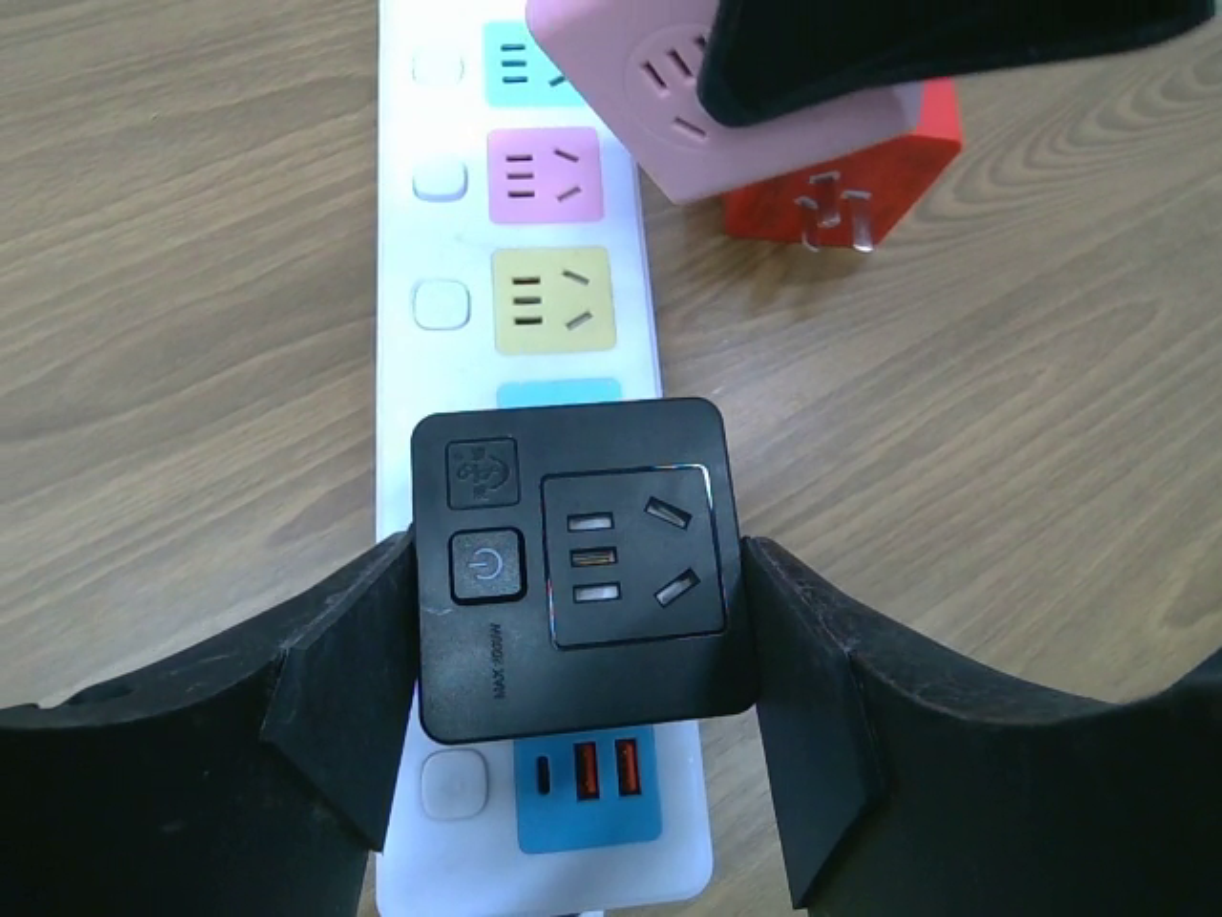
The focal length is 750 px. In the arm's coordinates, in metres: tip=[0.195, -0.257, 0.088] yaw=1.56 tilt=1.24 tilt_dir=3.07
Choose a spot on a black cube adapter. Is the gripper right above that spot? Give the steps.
Black cube adapter: at (583, 606)
Spot straight below the gripper: (586, 550)
Offset right in the image ≈ -0.003 m
Offset up in the image ≈ -0.014 m
Image right, in the arm's axes = (cos(yaw), sin(yaw)) = (cos(1.56), sin(1.56)) = (0.011, 1.000)
Image up, in the arm's axes = (-sin(yaw), cos(yaw)) = (-1.000, 0.011)
Move = offset right × image right + offset up × image up = -0.003 × (0.011, 1.000) + (-0.014) × (-1.000, 0.011) = (0.014, -0.003) m
Target = tip + move = (0.195, -0.257) + (0.014, -0.003) = (0.209, -0.260) m
Length of the move = √(0.014² + (-0.003)²) = 0.014 m
Lined up (within 0.02 m)? 0.014 < 0.02, so yes
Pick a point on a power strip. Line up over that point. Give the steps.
Power strip: at (516, 304)
Spot straight below the gripper: (586, 550)
Offset right in the image ≈ -0.016 m
Offset up in the image ≈ 0.060 m
Image right, in the arm's axes = (cos(yaw), sin(yaw)) = (cos(1.56), sin(1.56)) = (0.011, 1.000)
Image up, in the arm's axes = (-sin(yaw), cos(yaw)) = (-1.000, 0.011)
Move = offset right × image right + offset up × image up = -0.016 × (0.011, 1.000) + 0.060 × (-1.000, 0.011) = (-0.060, -0.015) m
Target = tip + move = (0.195, -0.257) + (-0.060, -0.015) = (0.135, -0.272) m
Length of the move = √((-0.060)² + (-0.015)²) = 0.062 m
Lined up before moving (within 0.02 m)? 0.062 ≥ 0.02, so no
